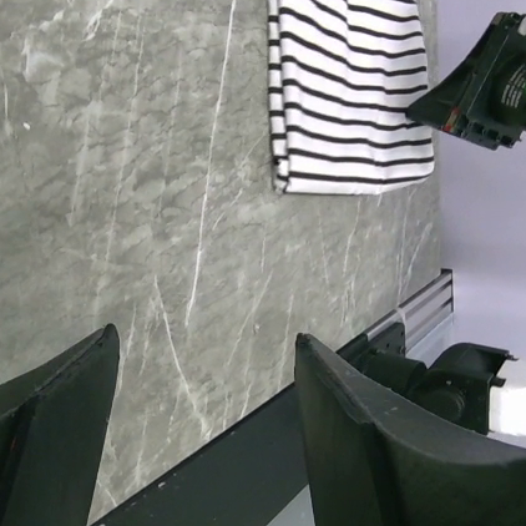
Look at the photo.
Looking down the gripper's axis, the fingertips are behind the striped cloth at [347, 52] by 39 centimetres.
To line the gripper up with the striped cloth, it needs to move 12 centimetres right.
